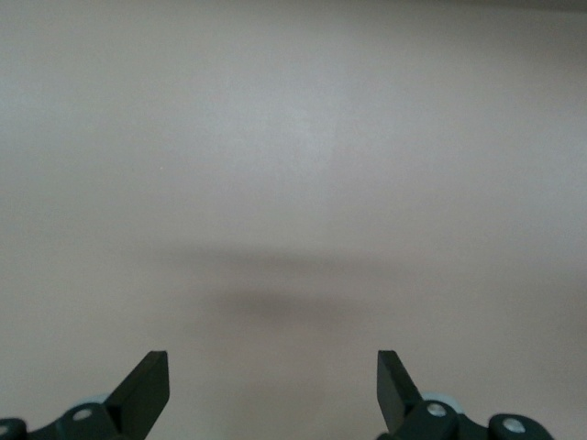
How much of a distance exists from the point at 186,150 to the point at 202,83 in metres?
0.11

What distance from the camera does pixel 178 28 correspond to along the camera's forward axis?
1.777 ft

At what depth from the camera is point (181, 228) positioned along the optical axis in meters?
0.57

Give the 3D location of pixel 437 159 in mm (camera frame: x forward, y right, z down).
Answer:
(565, 224, -102)

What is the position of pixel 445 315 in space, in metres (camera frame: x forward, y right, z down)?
(0.592, 0.249, 0.154)

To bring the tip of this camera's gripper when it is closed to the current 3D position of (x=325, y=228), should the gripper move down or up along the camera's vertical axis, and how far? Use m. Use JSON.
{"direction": "up", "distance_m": 0.055}

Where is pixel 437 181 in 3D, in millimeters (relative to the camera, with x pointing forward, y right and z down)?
(569, 226, -69)

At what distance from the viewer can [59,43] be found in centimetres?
54.3

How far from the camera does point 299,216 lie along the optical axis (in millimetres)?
574

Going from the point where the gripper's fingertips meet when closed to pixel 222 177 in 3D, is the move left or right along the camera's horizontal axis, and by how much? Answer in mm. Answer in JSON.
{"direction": "left", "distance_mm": 107}

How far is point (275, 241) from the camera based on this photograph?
57.8 centimetres

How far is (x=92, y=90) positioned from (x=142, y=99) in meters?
0.08

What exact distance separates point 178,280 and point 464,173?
495 millimetres

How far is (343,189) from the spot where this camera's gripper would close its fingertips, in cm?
43.1

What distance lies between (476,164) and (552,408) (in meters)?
0.45

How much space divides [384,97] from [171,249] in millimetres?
419

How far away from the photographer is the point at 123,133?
0.56 metres

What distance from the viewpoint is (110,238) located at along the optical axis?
22.68 inches

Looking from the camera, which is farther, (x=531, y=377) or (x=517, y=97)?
(x=531, y=377)

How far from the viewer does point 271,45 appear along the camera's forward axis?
0.55 m

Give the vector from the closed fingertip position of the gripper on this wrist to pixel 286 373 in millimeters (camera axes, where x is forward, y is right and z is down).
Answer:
(437, -6, 192)

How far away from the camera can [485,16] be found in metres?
0.54

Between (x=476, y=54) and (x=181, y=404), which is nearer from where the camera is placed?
(x=476, y=54)

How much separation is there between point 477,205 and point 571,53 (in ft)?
0.89

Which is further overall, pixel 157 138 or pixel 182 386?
pixel 182 386
